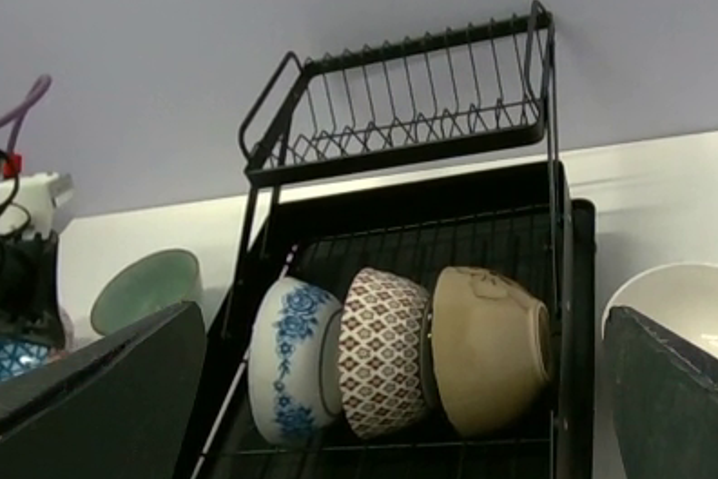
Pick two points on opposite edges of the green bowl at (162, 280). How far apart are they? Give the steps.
True size ≈ 11.9 cm
Edge pixels: (93, 307), (199, 269)
Size in pixels = sqrt((199 - 93)^2 + (307 - 269)^2) = 113 px
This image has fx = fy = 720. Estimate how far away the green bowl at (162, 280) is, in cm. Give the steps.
Depth = focal length * true size / size in pixels = 720 * 11.9 / 113 = 75.8 cm
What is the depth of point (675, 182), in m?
0.68
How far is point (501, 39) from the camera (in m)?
0.70
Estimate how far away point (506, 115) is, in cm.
68.9
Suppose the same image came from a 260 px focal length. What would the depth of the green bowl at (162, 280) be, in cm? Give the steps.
Depth = focal length * true size / size in pixels = 260 * 11.9 / 113 = 27.4 cm
